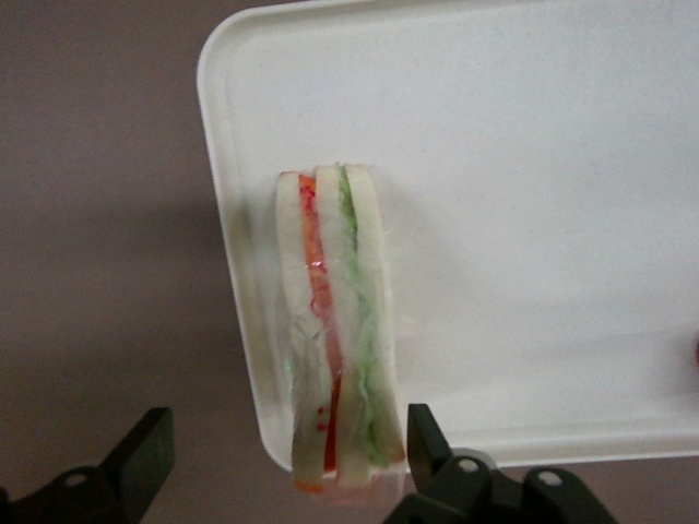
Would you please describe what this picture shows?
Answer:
A wrapped sandwich with red and green fillings lies at the edge of a white tray on a brownish surface, with dark gripper fingers visible at the bottom and a bit of something red at the right edge.
Give me the depth of the tray at (524, 218).
Answer:
The depth is 22.9 cm.
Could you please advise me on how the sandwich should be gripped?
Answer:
Gently, without squashing it.
Determine whether point (268, 356) is positioned at a distance of less than 49 cm from the camera. (Y/N)
Answer:
Y
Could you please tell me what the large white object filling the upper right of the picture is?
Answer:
It is a shallow white tray with rounded corners.
distance from camera to point (144, 80)?
Answer:
It's about 22.1 cm away.
I need to know which is nearer the camera, point (177, 40) or the sandwich at (336, 328).
Answer:
The sandwich at (336, 328).
